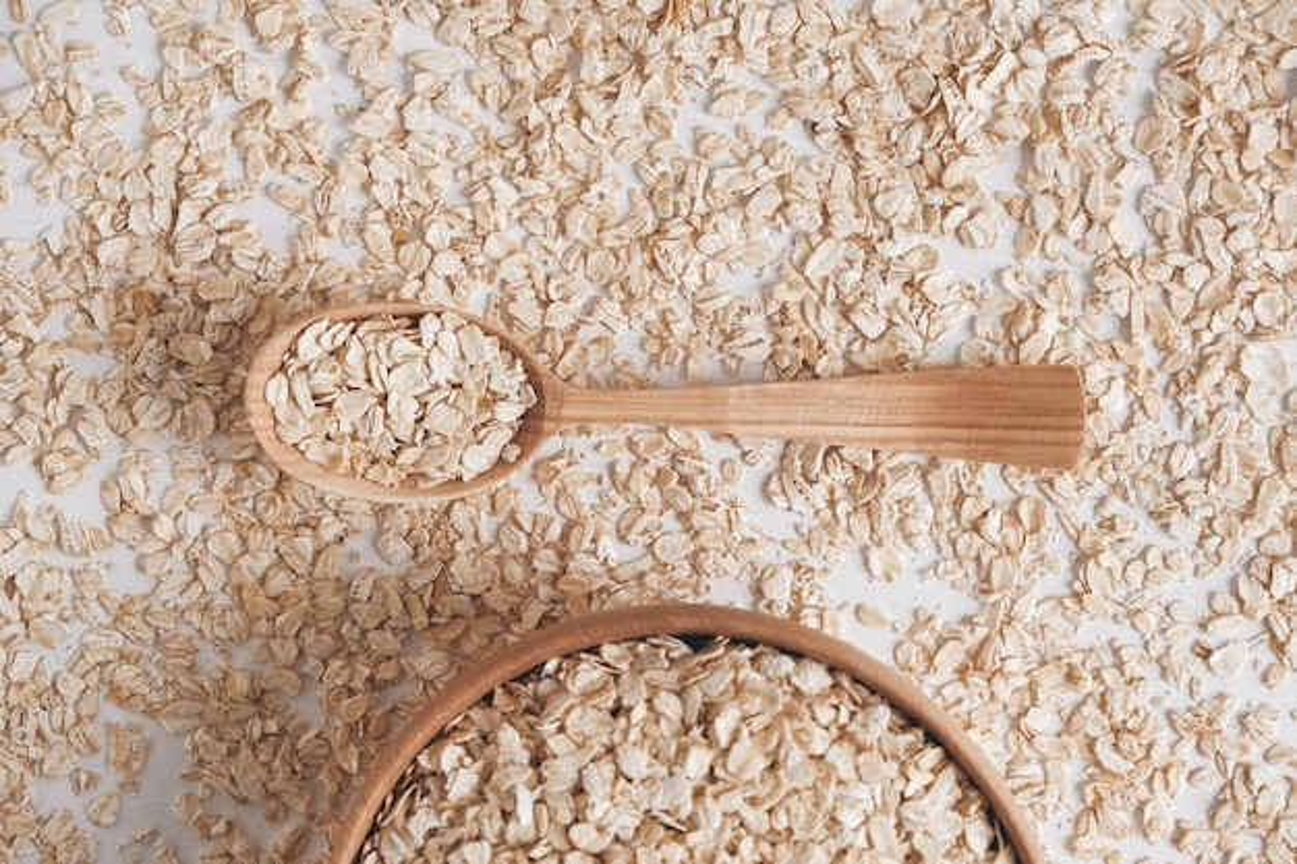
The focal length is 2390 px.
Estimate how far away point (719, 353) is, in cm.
49.4
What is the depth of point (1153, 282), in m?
0.491
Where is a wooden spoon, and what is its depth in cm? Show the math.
Location: (740, 409)
Edge pixels: (249, 409), (1082, 415)
Span in the image = √((1082 − 249)² + (415 − 409)²) = 833 px
True span ≈ 16.8 cm
Distance from the camera = focal length × true span / span in the image = 2390 × 16.8 / 833 = 48.2 cm
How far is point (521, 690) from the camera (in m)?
0.468
